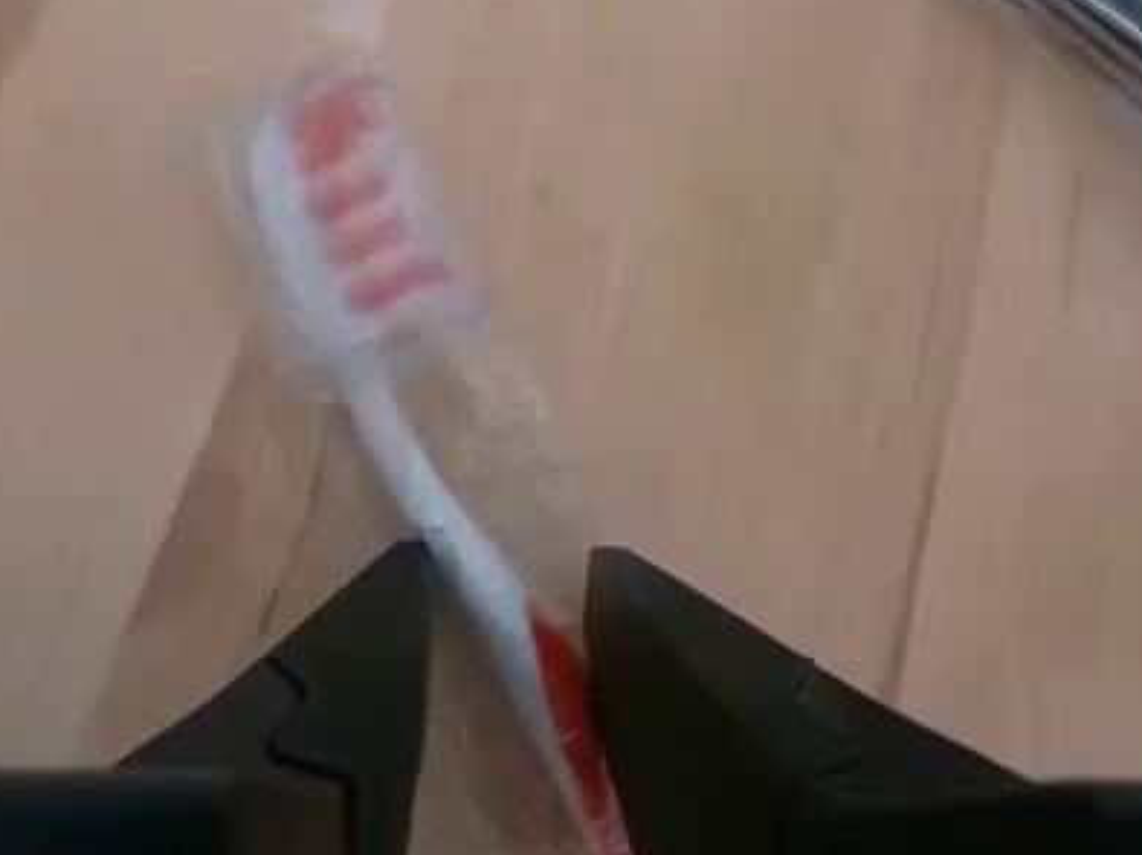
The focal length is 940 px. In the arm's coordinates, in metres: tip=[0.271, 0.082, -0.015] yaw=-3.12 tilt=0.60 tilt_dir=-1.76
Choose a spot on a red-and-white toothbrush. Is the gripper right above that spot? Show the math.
Red-and-white toothbrush: pixel (375, 299)
Going straight down, the gripper lands at: (526, 577)
Offset right in the image ≈ -0.018 m
Offset up in the image ≈ 0.031 m
Image right, in the arm's axes = (cos(yaw), sin(yaw)) = (cos(-3.12), sin(-3.12)) = (-1.000, -0.022)
Image up, in the arm's axes = (-sin(yaw), cos(yaw)) = (0.022, -1.000)
Move = offset right × image right + offset up × image up = -0.018 × (-1.000, -0.022) + 0.031 × (0.022, -1.000) = (0.019, -0.031) m
New position = tip + move = (0.271, 0.082) + (0.019, -0.031) = (0.290, 0.051) m
Distance to move = √(0.019² + (-0.031)²) = 0.036 m
Lined up (within 0.02 m)? 0.036 ≥ 0.02, so no
